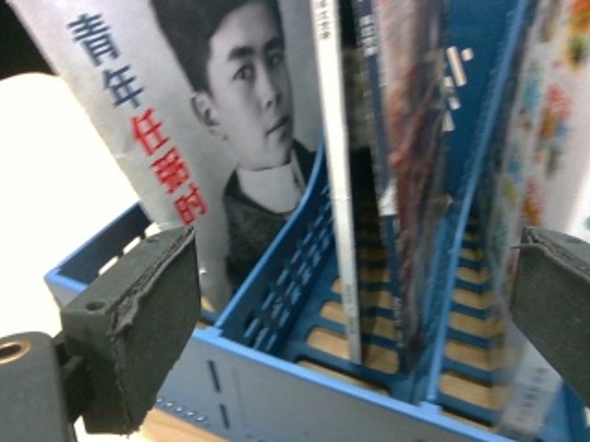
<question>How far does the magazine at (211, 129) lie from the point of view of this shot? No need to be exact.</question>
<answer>21 cm.</answer>
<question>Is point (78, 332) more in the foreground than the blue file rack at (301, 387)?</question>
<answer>Yes.</answer>
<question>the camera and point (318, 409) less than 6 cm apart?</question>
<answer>No.</answer>
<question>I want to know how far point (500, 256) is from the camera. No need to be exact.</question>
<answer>20 cm.</answer>
